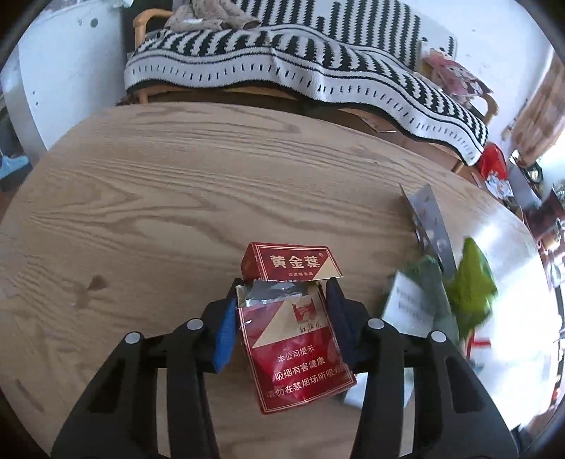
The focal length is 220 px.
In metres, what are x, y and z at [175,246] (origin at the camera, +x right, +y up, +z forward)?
(-0.084, -0.013, 0.154)

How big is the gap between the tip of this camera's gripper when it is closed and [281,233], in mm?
55

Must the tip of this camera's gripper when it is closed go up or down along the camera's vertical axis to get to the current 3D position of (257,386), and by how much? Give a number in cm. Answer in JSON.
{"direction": "down", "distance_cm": 4.3}

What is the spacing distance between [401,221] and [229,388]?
0.710 ft

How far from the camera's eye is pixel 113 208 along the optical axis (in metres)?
0.160

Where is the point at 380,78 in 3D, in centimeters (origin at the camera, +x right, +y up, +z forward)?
(33.7, 52.2, 56.5)

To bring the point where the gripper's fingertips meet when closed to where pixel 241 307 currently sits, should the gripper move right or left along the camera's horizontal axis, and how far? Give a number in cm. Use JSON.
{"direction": "left", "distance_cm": 2.1}

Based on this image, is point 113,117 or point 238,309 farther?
point 113,117

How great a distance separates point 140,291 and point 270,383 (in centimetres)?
11.2

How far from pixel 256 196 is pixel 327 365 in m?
0.146

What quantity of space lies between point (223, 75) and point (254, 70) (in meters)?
0.110

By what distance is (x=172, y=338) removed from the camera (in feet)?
0.222

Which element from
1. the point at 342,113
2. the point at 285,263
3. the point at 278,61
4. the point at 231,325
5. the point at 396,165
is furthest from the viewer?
the point at 342,113

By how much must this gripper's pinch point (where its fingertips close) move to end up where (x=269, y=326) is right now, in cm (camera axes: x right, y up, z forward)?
(-0.7, -1.4, -3.0)

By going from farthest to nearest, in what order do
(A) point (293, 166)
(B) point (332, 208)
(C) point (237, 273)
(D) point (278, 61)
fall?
1. (D) point (278, 61)
2. (A) point (293, 166)
3. (B) point (332, 208)
4. (C) point (237, 273)

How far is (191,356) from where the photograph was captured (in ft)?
0.198

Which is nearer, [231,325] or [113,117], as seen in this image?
[231,325]

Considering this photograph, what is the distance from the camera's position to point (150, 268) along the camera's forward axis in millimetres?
141

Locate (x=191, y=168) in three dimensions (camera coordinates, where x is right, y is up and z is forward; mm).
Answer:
(-92, 60, 198)

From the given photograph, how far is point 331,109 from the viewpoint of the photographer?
0.680 meters

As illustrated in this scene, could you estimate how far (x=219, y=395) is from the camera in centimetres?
10.4

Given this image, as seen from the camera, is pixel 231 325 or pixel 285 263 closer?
pixel 231 325

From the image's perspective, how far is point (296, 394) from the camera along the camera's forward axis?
0.083m

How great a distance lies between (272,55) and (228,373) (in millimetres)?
784

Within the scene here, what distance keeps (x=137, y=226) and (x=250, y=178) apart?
0.113 m

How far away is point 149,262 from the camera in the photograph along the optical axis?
14.3cm

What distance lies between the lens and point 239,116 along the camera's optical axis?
26.0 centimetres
